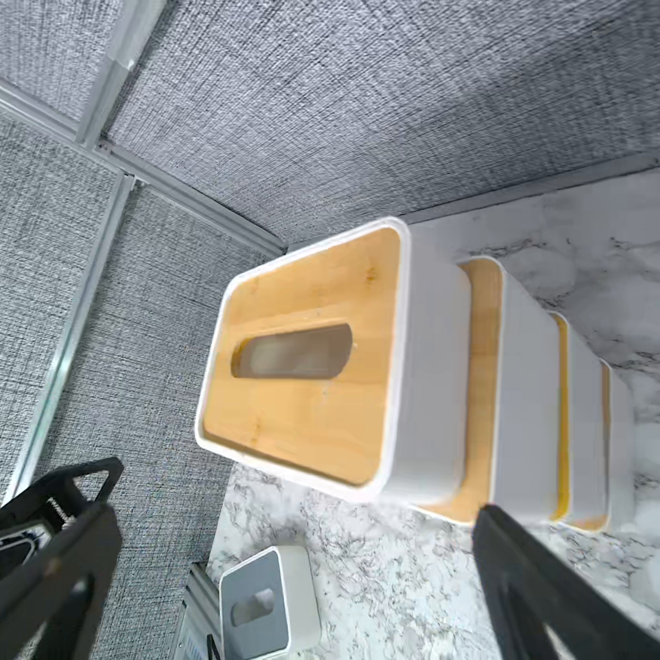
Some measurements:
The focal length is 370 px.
finger-to-bamboo-lidded tissue box at (334, 390) gap = 87 millimetres
